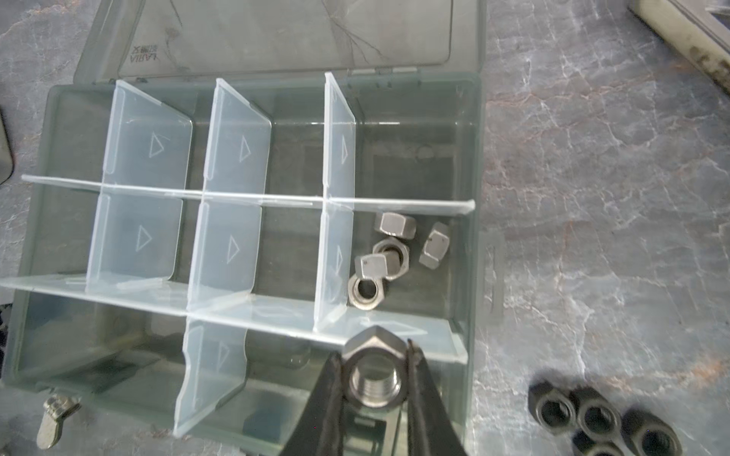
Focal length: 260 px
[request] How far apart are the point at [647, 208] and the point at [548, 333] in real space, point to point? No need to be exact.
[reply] about 9 cm
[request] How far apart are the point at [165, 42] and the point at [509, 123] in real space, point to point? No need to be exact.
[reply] about 30 cm
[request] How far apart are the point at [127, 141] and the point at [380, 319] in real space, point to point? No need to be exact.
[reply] about 20 cm
